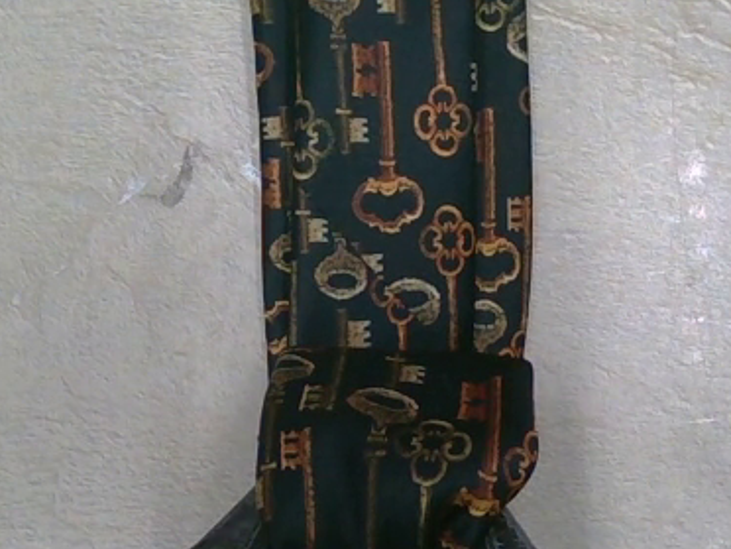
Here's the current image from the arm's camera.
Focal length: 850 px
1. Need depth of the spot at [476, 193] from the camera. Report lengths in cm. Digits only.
15.4
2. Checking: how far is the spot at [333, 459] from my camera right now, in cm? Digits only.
11.3
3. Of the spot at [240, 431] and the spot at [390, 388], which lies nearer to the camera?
spot at [390, 388]
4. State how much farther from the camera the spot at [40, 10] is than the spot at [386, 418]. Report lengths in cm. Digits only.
4.3
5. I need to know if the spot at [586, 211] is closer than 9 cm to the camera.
no
